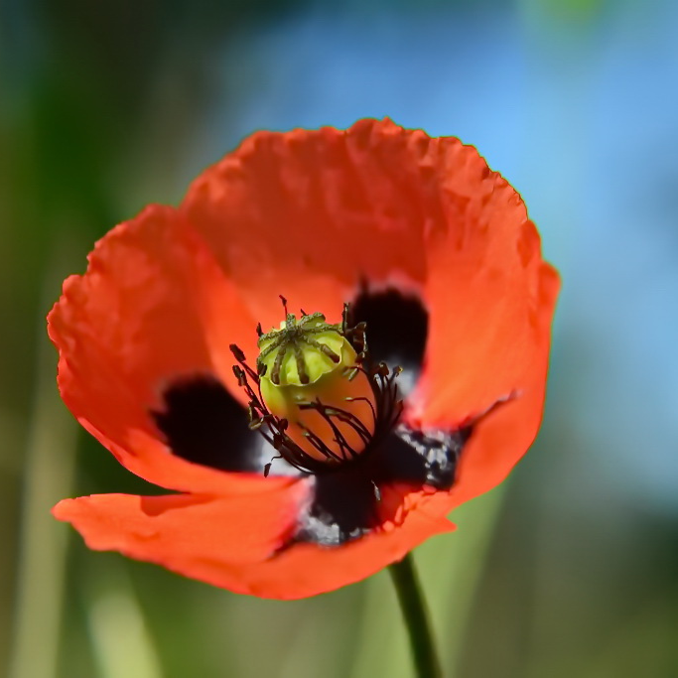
(1) Does the flower center measure less than 3 cm from side to side? (Y/N)
Solution: Y.
(2) Set the gripper width for the ring of stamens: how wide is it (cm)?
Solution: 2.0 cm.
(3) how wide would u say the red poppy flower is
In cm, please.
Solution: 6.2 cm.
(4) Can you measure the red poppy flower @ (329, 262) to the flower center @ (319, 392) (cm)?
Solution: 1.9 cm.
